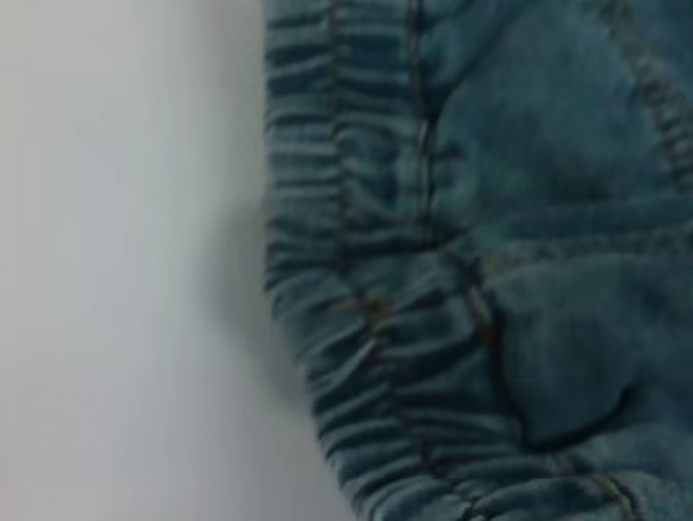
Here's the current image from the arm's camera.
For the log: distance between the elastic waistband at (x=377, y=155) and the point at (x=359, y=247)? About 27mm.
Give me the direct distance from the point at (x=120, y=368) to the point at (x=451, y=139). About 105mm.
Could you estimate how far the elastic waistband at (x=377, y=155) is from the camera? About 284mm.
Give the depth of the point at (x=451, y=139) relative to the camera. About 286mm.
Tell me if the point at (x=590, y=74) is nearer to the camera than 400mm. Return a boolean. True
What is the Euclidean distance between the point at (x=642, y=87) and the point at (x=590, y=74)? About 14mm.
